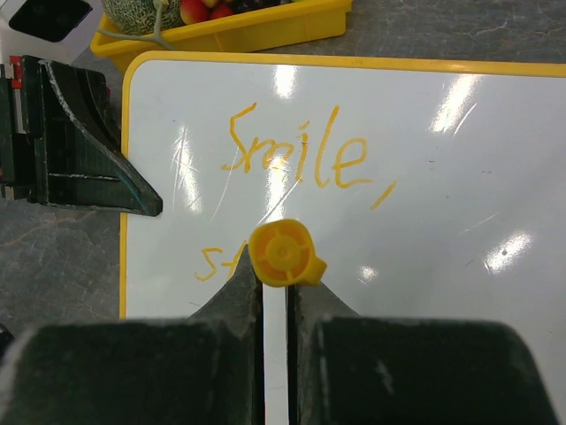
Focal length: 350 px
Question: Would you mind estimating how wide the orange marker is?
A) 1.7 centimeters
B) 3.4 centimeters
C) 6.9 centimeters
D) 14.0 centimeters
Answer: A)

